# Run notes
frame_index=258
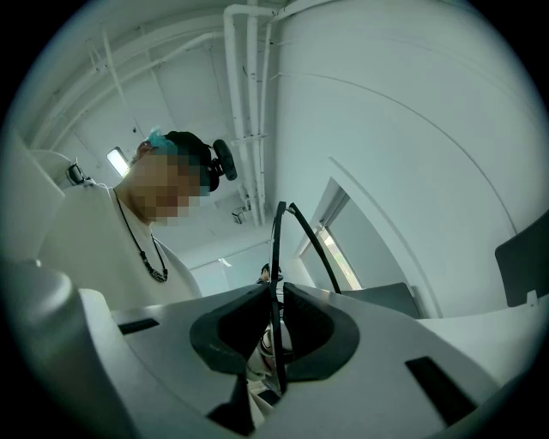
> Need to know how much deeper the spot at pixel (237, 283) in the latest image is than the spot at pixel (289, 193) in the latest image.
About 0.61 m.
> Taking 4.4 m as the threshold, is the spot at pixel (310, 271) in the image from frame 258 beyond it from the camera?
no
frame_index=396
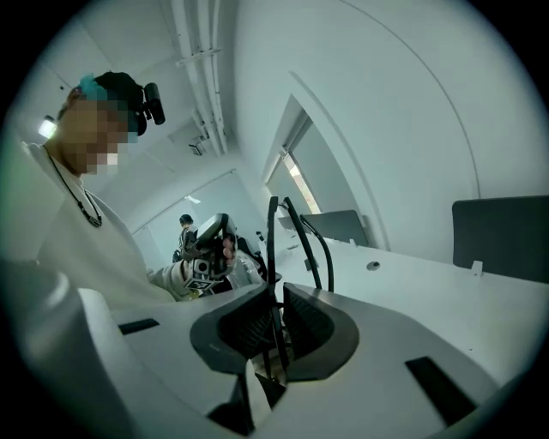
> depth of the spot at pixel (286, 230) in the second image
About 2.19 m from the camera.
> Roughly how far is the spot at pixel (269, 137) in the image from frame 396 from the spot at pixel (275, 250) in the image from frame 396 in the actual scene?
~1.23 m
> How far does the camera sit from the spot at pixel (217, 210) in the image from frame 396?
The spot at pixel (217, 210) in the image from frame 396 sits about 2.47 m away.
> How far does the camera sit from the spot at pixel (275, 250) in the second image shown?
Maybe 1.50 m.
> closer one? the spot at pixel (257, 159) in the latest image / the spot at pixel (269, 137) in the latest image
That's the spot at pixel (269, 137) in the latest image.
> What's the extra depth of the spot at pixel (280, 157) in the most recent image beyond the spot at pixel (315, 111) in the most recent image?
I'd say 0.97 m.
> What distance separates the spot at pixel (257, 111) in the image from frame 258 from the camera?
It's 1.17 m away.
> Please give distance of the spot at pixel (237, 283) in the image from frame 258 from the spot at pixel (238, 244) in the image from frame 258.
Approximately 0.81 m.
